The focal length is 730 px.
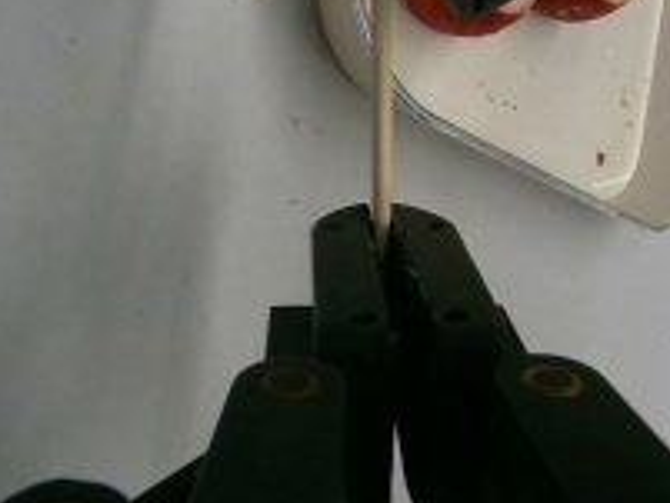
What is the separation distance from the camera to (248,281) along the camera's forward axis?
0.136 m

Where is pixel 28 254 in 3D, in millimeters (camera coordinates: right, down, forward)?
(-47, 0, 109)

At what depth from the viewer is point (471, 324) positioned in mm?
70

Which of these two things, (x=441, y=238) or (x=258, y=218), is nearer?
(x=441, y=238)

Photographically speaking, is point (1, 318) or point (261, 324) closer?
point (1, 318)

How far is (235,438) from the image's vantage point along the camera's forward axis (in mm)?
58

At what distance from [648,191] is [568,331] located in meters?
0.050

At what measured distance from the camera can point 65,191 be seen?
112 millimetres

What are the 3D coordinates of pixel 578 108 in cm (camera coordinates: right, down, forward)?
(6.8, -4.0, 20.2)

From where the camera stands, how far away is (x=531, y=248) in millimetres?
198

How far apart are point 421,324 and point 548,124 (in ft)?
0.438

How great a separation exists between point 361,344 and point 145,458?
0.070 m

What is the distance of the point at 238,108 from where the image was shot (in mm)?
132

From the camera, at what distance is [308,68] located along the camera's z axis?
0.466 feet

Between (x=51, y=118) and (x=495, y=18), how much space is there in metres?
0.089

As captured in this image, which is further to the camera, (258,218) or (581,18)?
(581,18)

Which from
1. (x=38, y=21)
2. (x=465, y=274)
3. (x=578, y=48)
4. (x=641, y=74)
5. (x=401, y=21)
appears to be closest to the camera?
(x=465, y=274)

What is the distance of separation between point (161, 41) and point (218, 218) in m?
0.032

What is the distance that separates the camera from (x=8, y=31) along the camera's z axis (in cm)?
10.4

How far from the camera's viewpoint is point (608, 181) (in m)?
0.215

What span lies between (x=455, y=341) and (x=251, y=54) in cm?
8.1

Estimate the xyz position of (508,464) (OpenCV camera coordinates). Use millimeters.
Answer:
(15, 19, 65)

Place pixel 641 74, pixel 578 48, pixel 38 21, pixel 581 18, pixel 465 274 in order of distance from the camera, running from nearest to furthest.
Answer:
1. pixel 465 274
2. pixel 38 21
3. pixel 581 18
4. pixel 578 48
5. pixel 641 74
